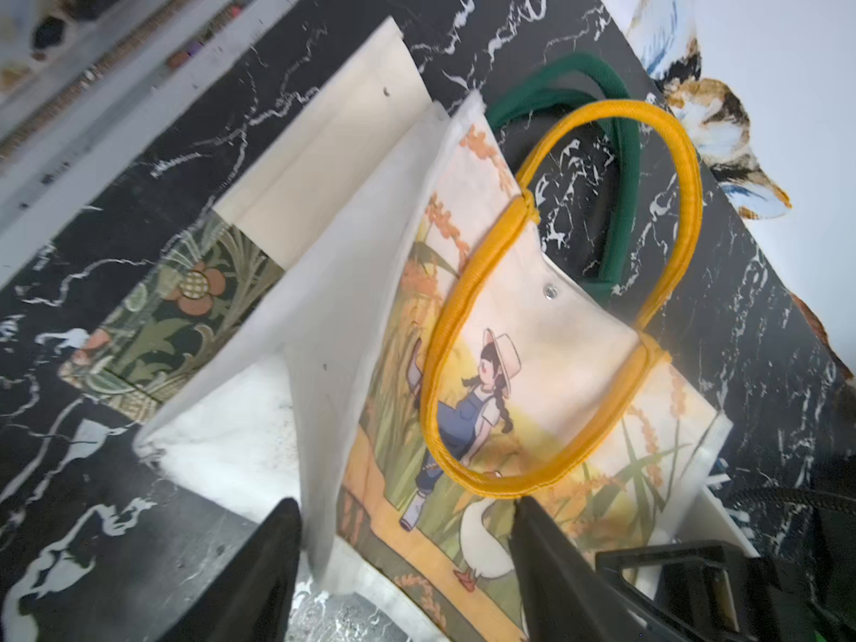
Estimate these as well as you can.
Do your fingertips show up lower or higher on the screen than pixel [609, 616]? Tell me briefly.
In the photo, the fingertips appear higher than pixel [609, 616].
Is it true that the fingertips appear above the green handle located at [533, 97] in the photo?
No.
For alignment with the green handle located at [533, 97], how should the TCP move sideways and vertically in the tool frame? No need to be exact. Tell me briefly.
About 4 inches right and 4 inches up.
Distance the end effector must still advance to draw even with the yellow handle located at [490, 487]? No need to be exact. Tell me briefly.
4 inches more.
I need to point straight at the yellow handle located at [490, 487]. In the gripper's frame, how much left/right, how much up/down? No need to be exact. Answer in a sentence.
You'd move 2 inches right and 4 inches down.
